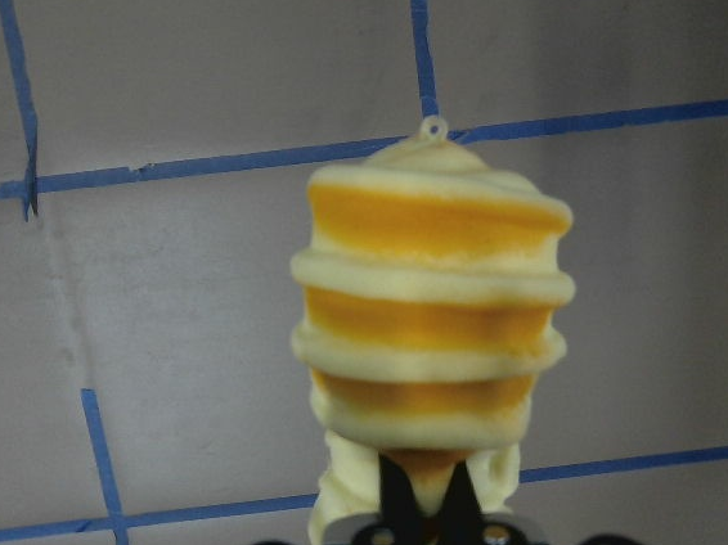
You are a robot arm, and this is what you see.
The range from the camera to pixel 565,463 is 421 mm.
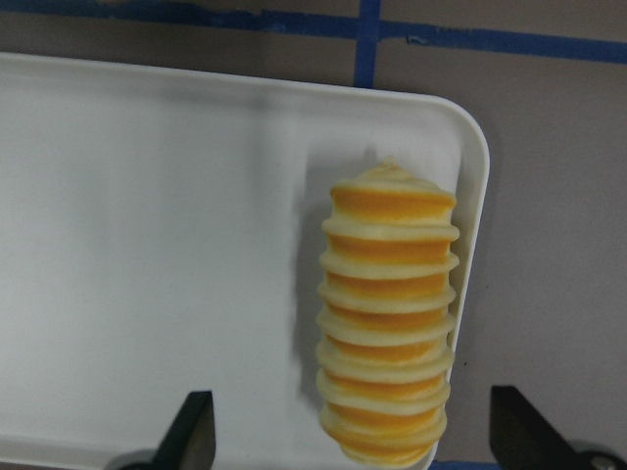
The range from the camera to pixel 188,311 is 247 mm.
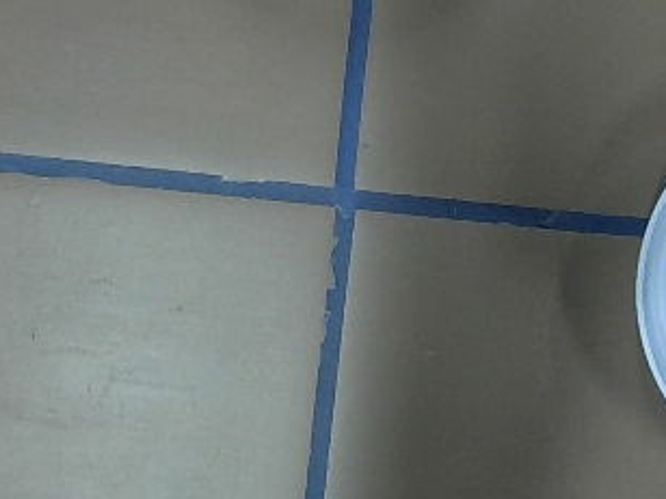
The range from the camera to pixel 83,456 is 519 mm.
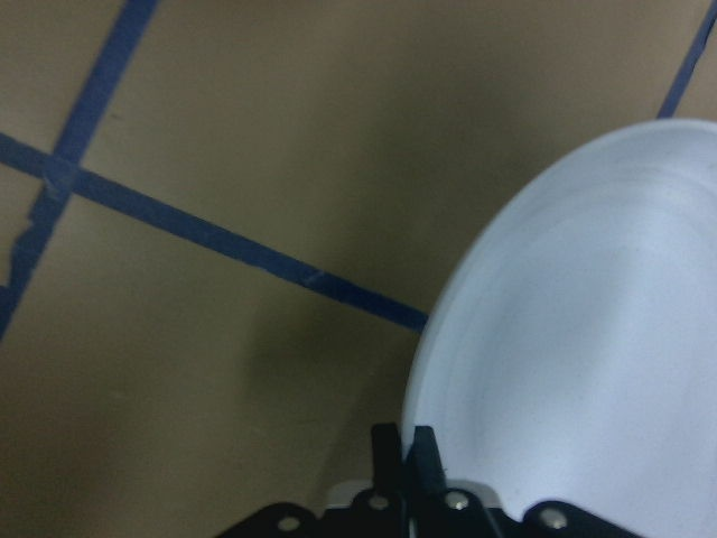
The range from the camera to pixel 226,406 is 230 mm.
